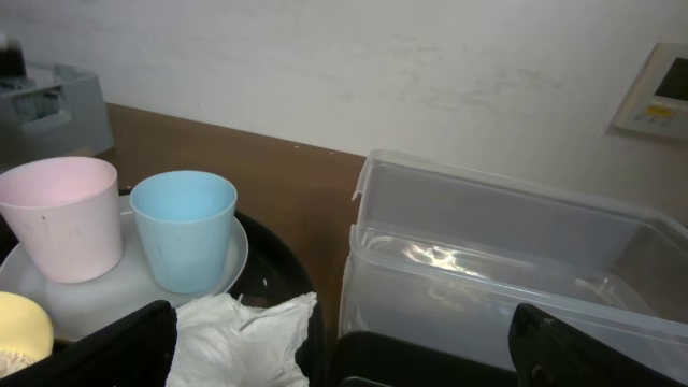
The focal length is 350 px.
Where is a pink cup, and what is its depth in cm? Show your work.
Location: (58, 191)
Edges: (56, 158), (65, 282)
Apparent size = sqrt((65 - 56)^2 + (282 - 158)^2) = 124 px
Physical size ≈ 10.0 cm
Distance from the camera = focal length * physical size / apparent size = 350 * 10.0 / 124 = 28.2 cm
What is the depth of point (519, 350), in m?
0.090
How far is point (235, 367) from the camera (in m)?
0.207
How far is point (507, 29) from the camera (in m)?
0.499
